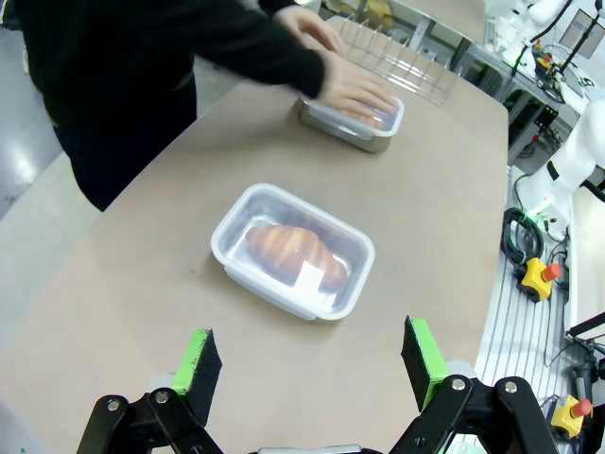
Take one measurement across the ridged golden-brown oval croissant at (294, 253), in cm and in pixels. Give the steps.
Real size ≈ 13.1 cm
Opposite edges: (249, 243), (341, 264)
Apparent size = √((341 − 249)² + (264 − 243)²) = 94 px
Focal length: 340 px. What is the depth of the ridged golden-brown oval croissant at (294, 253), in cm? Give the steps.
Distance from the camera = focal length × real size ÷ apparent size = 340 × 13.1 ÷ 94 = 47.4 cm
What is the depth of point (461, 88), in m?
0.845
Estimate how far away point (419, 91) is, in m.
0.773
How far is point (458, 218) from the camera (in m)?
0.593
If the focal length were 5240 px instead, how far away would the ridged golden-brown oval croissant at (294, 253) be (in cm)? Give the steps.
Distance from the camera = focal length × real size ÷ apparent size = 5240 × 13.1 ÷ 94 = 730.3 cm
